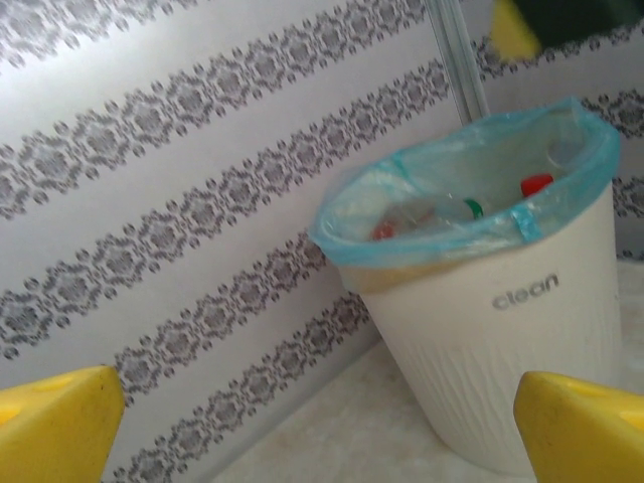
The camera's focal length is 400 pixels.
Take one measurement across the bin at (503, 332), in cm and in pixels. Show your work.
Actual span ≈ 21.9 cm
Edges: (393, 356), (613, 217)
Span in the image = √((613 - 393)² + (356 - 217)²) = 260 px
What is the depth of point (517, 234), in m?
0.26
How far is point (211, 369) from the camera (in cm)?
56.4
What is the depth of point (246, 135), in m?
0.55
